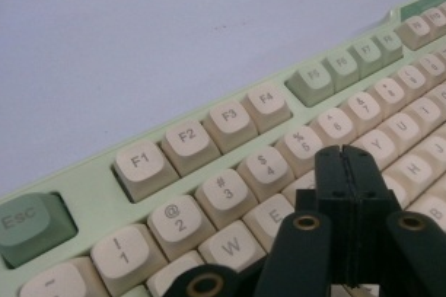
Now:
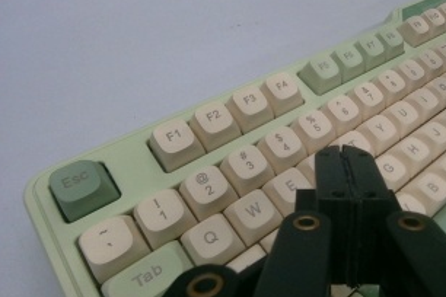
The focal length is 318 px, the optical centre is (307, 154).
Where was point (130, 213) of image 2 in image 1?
[87, 254]
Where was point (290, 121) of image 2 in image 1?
[275, 139]
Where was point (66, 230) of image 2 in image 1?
[8, 278]
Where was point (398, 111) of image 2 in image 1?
[396, 124]
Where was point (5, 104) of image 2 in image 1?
out of view
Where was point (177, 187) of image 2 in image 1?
[143, 221]
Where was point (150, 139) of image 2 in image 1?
[114, 163]
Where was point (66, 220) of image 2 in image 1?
[9, 266]
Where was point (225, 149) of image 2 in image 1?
[201, 173]
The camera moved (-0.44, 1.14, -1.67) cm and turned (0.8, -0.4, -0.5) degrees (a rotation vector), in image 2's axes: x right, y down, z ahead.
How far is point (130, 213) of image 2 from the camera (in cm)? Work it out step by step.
Same point in image 1: (87, 254)
Lens distortion: small
Corrected for the turn = (87, 254) rotated by (-0.8, 0.4, 0.5) degrees = (88, 256)
Shift in y = 256 - 213 = 43 px
Pixels from centre = 256 - 154 = 102 px
Depth = (focal length * move down - pixels from centre * move ahead) / shift = (318 * 1.14 - 102 * (-1.67)) / 43 = (362.52 - (-170.34)) / 43 = 532.86 / 43 = 12.4 cm
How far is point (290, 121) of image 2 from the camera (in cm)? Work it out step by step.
Same point in image 1: (275, 139)
Lens distortion: small
Corrected for the turn = (275, 139) rotated by (-0.8, 0.4, 0.5) degrees = (277, 143)
Shift in y = 143 - 121 = 22 px
Pixels from centre = 143 - 154 = -11 px
Depth = (focal length * move down - pixels from centre * move ahead) / shift = (318 * 1.14 - (-11) * (-1.67)) / 22 = (362.52 - 18.37) / 22 = 344.15 / 22 = 15.6 cm
